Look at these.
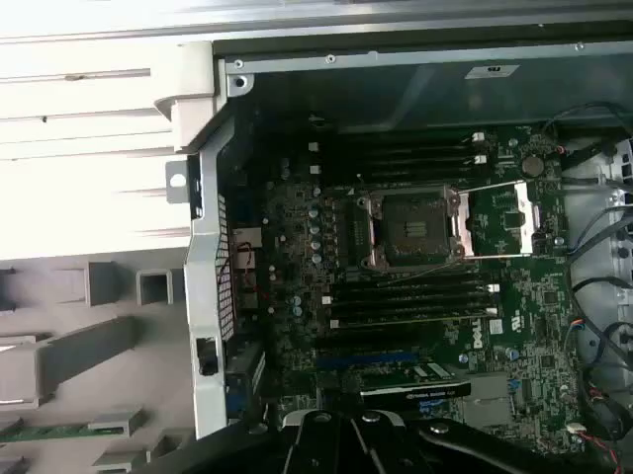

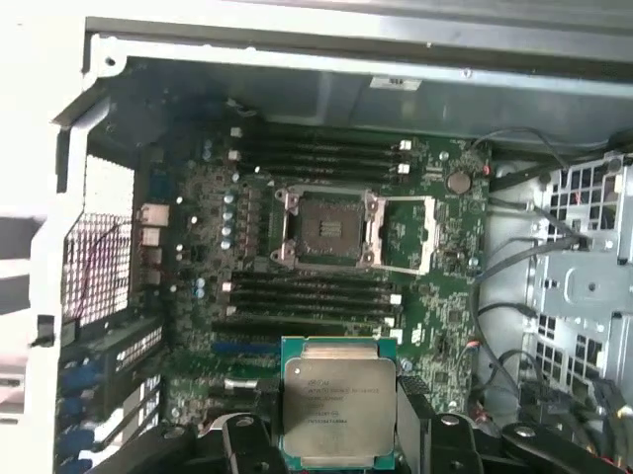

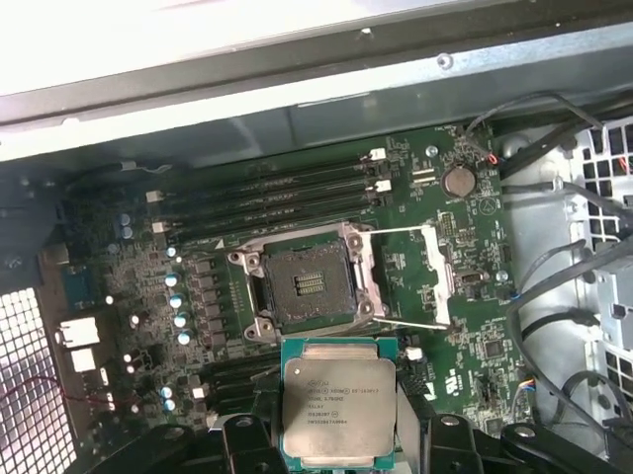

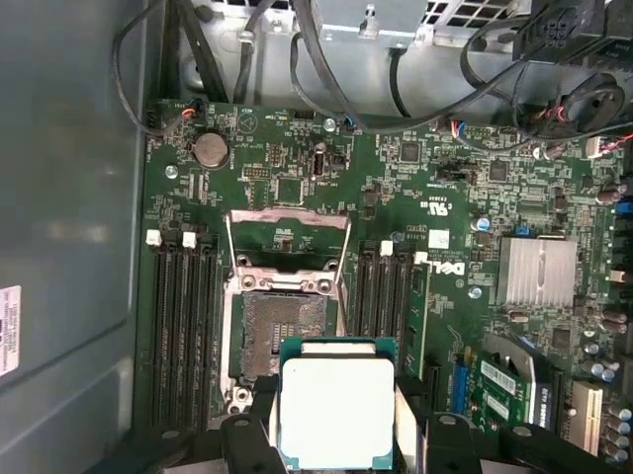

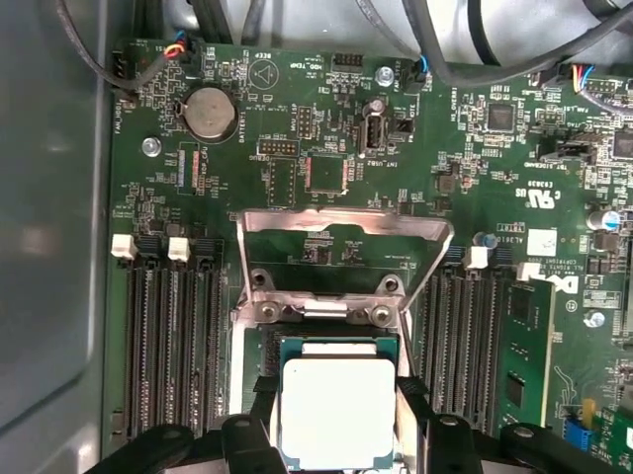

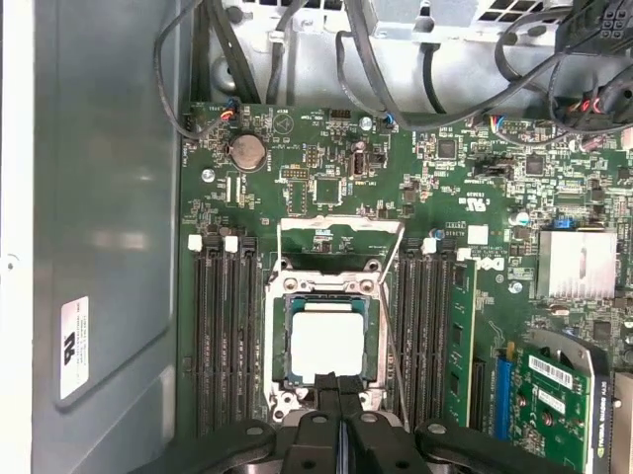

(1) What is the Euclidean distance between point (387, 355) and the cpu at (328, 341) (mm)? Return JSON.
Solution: {"estimate_mm": 41}
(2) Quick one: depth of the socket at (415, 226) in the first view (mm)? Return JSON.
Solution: {"estimate_mm": 358}
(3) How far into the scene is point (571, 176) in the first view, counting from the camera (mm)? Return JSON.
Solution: {"estimate_mm": 384}
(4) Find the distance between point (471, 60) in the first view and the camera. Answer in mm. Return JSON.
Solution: {"estimate_mm": 214}
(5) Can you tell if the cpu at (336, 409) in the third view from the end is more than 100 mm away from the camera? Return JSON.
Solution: {"estimate": true}
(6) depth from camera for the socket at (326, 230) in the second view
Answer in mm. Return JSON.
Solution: {"estimate_mm": 357}
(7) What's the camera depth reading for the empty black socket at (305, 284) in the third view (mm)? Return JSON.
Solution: {"estimate_mm": 273}
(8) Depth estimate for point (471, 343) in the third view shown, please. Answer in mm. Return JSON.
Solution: {"estimate_mm": 281}
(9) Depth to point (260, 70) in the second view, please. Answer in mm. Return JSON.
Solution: {"estimate_mm": 246}
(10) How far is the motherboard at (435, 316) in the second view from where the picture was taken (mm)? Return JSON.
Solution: {"estimate_mm": 364}
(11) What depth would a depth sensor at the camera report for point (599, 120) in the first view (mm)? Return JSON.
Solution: {"estimate_mm": 367}
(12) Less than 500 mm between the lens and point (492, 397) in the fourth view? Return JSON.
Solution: {"estimate": true}
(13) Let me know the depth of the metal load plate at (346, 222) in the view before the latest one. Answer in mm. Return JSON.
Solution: {"estimate_mm": 167}
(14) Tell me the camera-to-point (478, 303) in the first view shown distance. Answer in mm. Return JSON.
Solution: {"estimate_mm": 353}
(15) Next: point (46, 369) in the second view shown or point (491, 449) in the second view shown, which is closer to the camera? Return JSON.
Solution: {"estimate": "point (491, 449) in the second view shown"}
